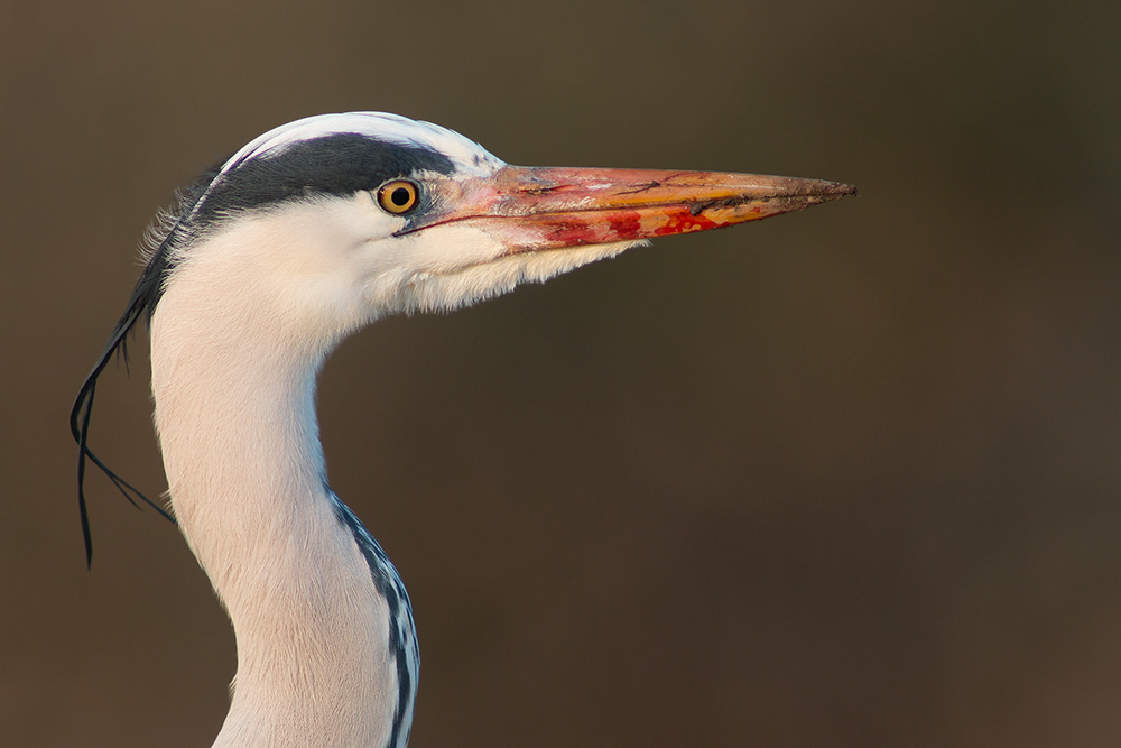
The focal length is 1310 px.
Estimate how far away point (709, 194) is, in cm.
42.0
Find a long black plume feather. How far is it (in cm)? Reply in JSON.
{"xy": [120, 347], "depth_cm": 44.5}
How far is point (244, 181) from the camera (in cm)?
39.6
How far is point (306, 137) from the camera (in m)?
0.399
